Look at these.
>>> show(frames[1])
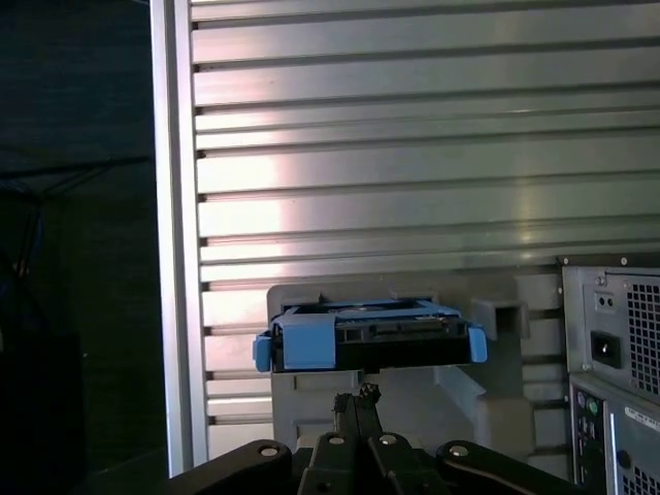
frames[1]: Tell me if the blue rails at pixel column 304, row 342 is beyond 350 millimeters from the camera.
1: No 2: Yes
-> 1
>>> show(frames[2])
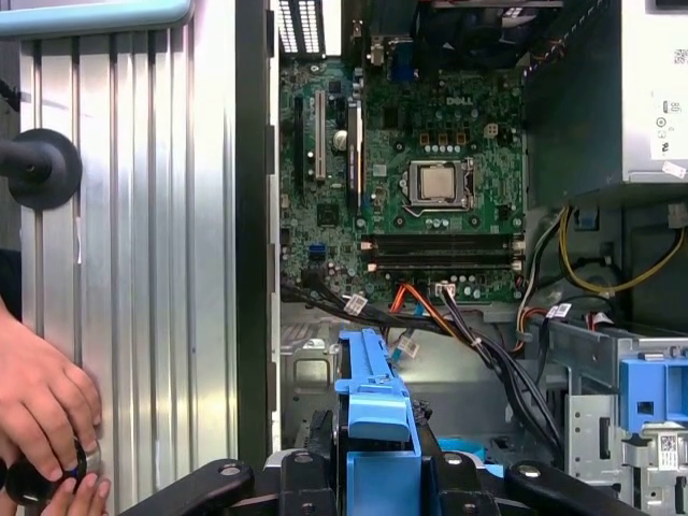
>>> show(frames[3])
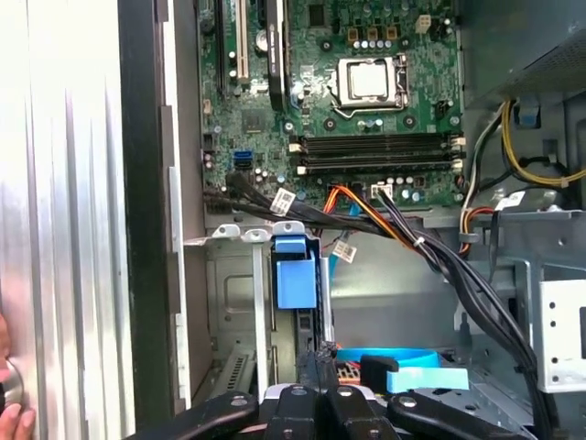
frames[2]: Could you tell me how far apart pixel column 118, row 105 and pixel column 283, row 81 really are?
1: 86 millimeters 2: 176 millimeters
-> 2
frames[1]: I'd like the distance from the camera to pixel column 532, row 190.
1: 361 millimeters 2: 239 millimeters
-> 1
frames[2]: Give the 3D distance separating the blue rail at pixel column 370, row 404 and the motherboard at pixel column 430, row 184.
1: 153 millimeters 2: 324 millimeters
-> 2
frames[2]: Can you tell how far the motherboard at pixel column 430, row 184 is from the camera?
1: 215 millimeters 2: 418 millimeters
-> 2
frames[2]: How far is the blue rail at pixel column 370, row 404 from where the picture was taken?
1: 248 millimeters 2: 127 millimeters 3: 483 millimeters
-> 2
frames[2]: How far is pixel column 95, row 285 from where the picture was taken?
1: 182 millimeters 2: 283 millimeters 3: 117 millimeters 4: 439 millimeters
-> 4
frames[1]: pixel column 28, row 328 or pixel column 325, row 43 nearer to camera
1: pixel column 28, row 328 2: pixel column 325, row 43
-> 2
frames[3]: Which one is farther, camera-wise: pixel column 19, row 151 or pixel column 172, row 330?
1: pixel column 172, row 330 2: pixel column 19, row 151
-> 2
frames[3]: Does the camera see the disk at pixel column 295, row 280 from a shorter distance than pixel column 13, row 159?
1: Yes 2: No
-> 1
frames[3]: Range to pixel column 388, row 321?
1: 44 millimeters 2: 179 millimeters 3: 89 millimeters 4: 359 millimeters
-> 4
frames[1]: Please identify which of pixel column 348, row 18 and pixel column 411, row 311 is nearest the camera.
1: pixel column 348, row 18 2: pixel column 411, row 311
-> 2
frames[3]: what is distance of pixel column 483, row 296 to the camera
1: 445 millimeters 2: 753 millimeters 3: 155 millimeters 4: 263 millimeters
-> 4
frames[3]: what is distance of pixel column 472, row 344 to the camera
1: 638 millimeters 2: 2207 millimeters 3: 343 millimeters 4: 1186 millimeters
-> 3
